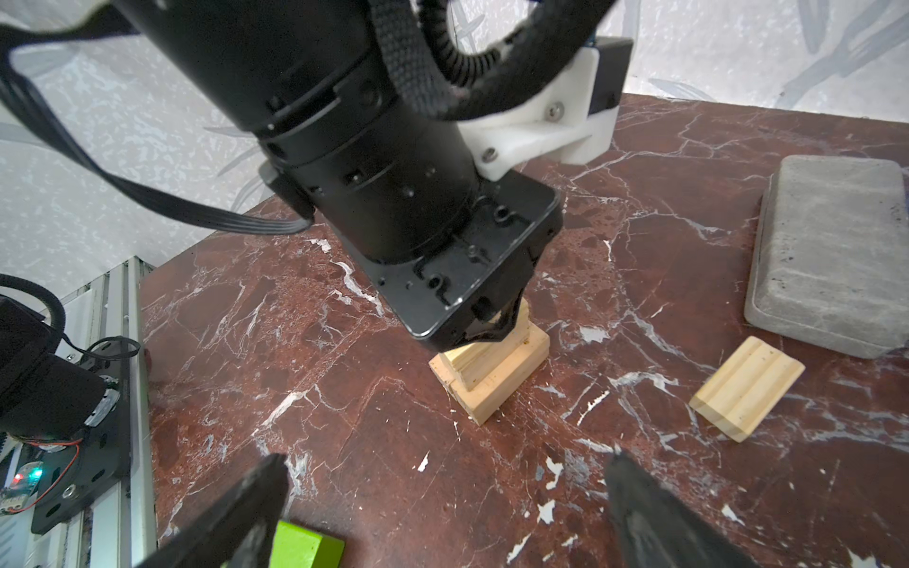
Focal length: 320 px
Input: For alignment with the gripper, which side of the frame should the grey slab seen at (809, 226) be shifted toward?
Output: Left
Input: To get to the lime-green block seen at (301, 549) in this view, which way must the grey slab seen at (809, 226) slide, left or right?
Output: Left
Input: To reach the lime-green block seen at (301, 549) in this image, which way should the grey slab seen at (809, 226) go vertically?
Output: Down
